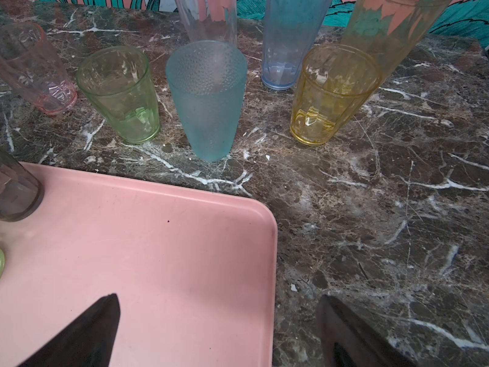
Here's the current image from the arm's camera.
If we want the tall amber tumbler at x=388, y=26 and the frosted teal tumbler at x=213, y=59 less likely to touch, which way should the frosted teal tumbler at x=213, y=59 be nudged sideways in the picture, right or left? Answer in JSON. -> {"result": "left"}
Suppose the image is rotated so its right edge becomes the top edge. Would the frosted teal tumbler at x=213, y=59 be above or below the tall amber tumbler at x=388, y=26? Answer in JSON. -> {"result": "below"}
